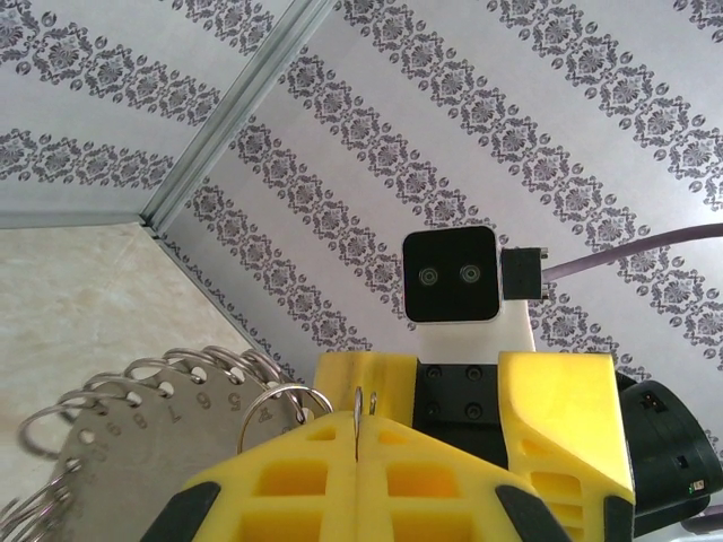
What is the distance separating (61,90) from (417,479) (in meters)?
0.58

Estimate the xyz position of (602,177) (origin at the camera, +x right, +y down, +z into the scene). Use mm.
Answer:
(335, -130, 593)

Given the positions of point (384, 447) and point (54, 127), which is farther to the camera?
point (54, 127)

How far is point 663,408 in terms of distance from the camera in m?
0.21

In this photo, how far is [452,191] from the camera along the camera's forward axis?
650 millimetres

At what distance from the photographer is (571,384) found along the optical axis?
9.9 cm

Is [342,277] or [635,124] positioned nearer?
[635,124]

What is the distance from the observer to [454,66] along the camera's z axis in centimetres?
62.4

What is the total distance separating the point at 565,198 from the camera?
0.61 m

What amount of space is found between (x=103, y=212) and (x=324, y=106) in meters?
0.38

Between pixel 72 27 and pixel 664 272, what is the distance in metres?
0.76

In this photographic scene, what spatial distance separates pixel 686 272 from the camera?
583 millimetres

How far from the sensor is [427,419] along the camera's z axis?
0.569ft

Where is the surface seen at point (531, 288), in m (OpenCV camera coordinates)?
(0.077, 0.006, 0.191)

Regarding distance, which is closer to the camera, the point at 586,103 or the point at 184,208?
the point at 586,103

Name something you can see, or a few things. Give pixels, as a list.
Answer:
- thin ring wire [358, 403]

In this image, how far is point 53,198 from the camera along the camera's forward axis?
23.21 inches

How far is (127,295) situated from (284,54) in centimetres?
42.2
